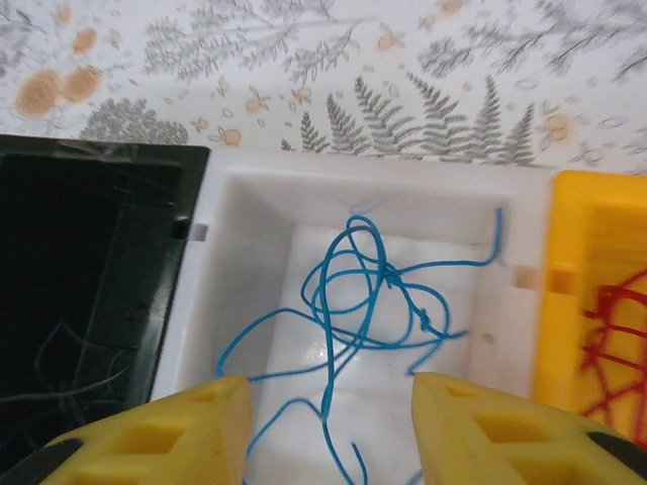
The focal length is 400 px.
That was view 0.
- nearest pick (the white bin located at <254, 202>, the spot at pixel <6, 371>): white bin located at <254, 202>
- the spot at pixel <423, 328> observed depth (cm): 19
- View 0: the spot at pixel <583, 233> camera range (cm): 11
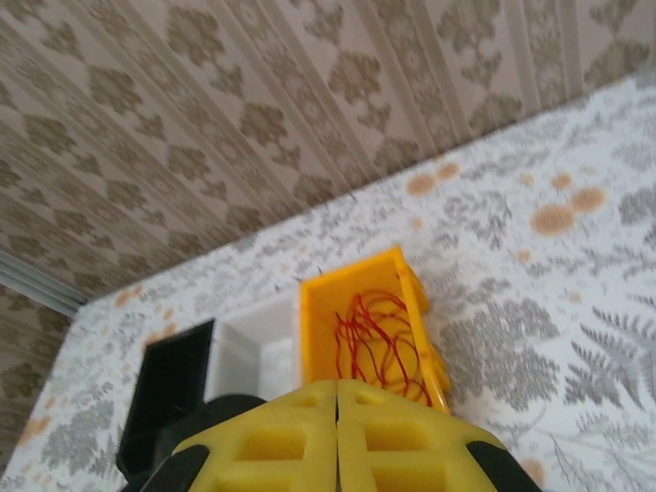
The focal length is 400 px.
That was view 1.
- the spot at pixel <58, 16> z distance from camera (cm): 45
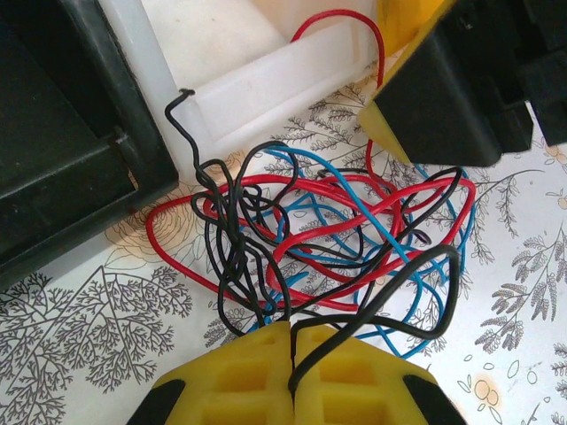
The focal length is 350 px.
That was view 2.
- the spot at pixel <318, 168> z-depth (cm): 18
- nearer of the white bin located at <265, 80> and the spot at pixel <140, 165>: spot at pixel <140, 165>
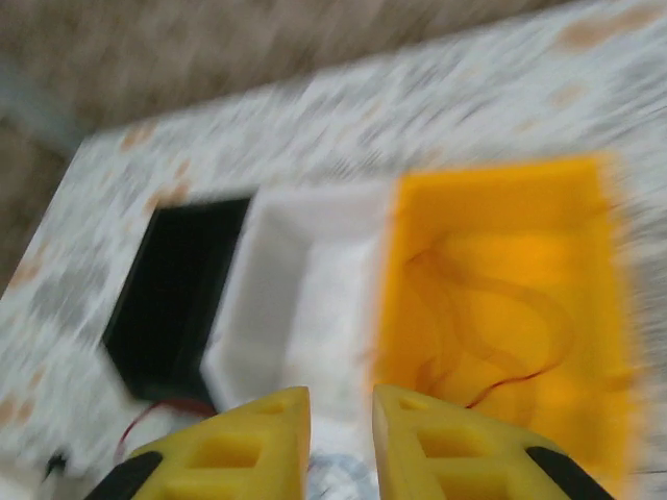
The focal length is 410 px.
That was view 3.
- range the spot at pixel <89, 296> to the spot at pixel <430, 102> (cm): 46
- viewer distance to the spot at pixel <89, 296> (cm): 51
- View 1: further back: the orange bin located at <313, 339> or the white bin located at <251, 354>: white bin
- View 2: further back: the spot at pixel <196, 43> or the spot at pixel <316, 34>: spot at pixel <196, 43>
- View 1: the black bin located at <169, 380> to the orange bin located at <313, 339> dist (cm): 24
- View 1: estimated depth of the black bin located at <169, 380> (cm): 52
